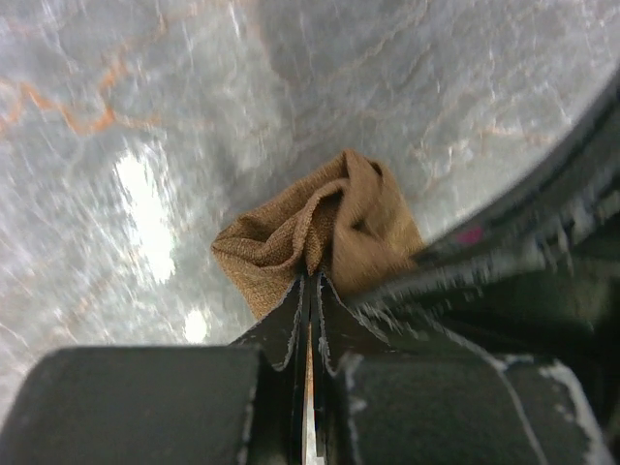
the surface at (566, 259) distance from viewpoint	0.067 meters.
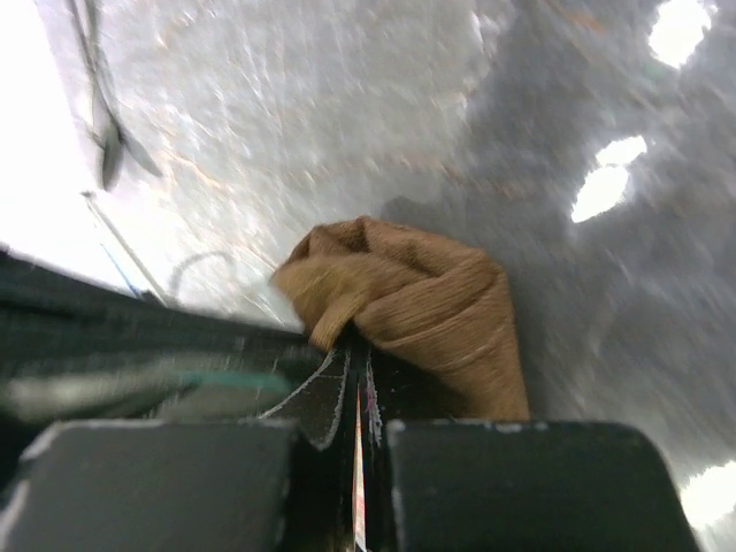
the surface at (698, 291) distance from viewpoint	0.082 meters.
